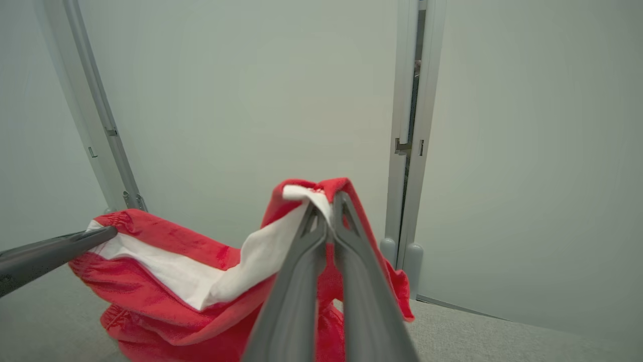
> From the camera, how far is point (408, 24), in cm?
Around 45.9 centimetres.
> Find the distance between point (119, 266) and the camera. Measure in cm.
It's 21.2 centimetres away.
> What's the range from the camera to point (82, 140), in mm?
I'd say 754 millimetres.
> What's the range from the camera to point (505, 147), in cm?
Close to 46.3 centimetres.
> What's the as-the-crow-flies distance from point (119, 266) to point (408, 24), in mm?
approx 556 millimetres
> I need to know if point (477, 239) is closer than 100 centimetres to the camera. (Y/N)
Y
